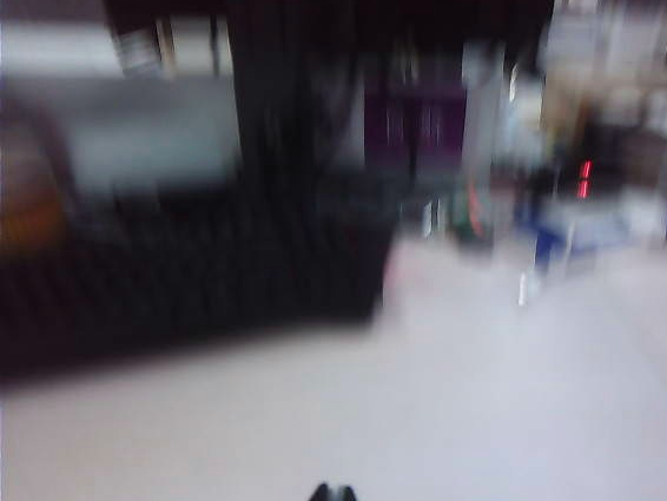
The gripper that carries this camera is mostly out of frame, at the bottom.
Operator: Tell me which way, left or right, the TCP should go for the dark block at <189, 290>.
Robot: Left
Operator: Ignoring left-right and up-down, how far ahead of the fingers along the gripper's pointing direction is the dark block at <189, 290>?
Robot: Roughly 308 millimetres
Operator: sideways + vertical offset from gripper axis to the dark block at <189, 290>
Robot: 153 millimetres left and 138 millimetres down
